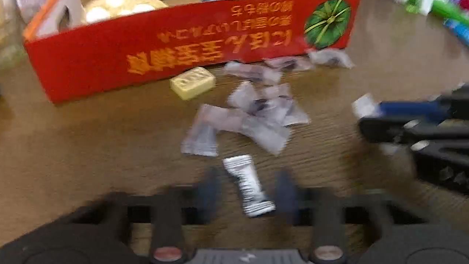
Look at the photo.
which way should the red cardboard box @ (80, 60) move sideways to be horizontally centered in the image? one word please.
right

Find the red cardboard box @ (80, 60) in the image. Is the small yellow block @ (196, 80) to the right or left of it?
right

